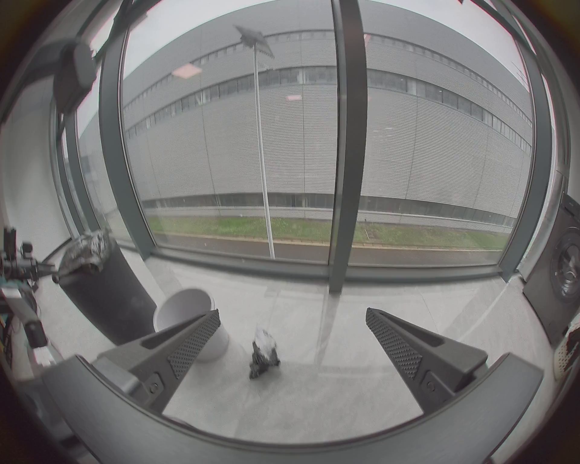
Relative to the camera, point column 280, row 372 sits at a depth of 44.3 cm.
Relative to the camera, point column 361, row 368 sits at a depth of 42.5 cm.
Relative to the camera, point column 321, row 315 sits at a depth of 63.3 cm.
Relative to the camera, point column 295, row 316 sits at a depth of 63.8 cm.
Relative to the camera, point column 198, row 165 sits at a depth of 69.5 cm.
